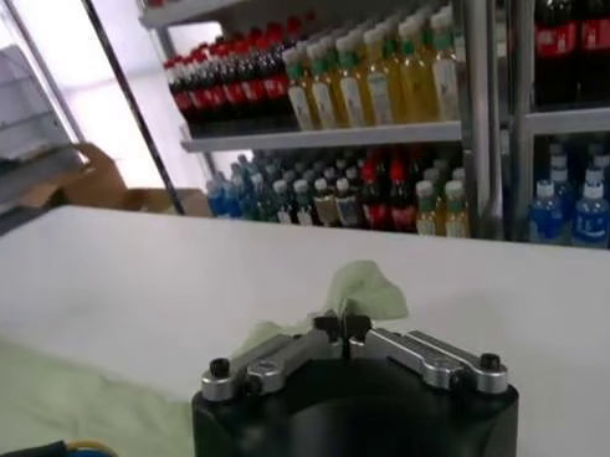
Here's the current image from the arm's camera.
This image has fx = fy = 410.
(1) Point [413, 70] or point [225, 22], which one's closer?
(A) point [413, 70]
(B) point [225, 22]
Solution: A
(2) Estimate how far from the lens point [143, 206] is.
(A) 11.20m
(B) 5.41m
(C) 2.62m
Solution: C
(3) How far off is point [59, 282] from whoever took this picture?
(A) 1.48m
(B) 0.88m
(C) 0.52m
(D) 0.31m
Solution: C
(4) please estimate depth for point [189, 325]
(A) 0.78m
(B) 0.18m
(C) 1.63m
(D) 0.37m
Solution: D
